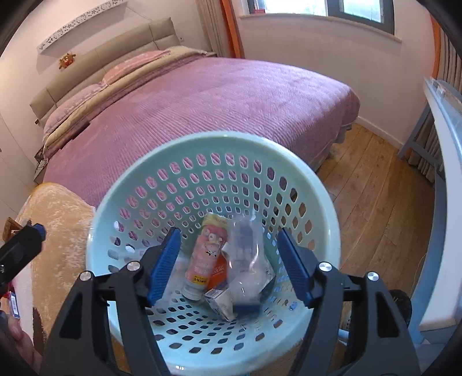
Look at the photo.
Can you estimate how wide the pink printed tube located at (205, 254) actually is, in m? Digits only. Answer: 0.046
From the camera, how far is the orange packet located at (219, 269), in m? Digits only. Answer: 0.285
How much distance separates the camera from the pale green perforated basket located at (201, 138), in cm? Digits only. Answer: 22.1
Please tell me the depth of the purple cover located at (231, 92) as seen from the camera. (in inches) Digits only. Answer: 27.0
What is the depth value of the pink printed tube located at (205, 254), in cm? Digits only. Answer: 29.0
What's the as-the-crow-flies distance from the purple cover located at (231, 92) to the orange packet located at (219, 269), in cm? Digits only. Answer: 68.0
